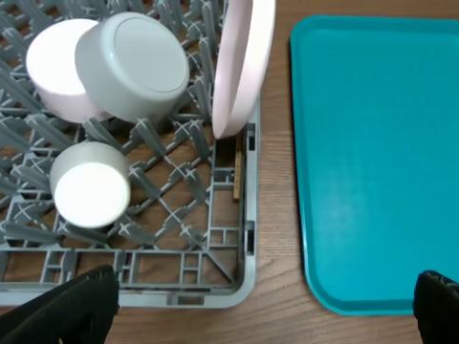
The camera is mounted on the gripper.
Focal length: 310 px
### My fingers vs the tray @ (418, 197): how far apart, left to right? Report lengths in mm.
That's 191 millimetres to the right.

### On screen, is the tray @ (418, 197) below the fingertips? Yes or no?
No.

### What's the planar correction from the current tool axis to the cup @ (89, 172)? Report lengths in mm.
Go 146 millimetres to the left and 39 millimetres down.

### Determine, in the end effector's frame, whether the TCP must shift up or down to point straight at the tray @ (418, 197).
Move down.

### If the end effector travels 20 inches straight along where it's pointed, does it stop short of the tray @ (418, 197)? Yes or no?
No

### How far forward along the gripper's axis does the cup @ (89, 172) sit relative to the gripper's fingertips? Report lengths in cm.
15.7 centimetres more.

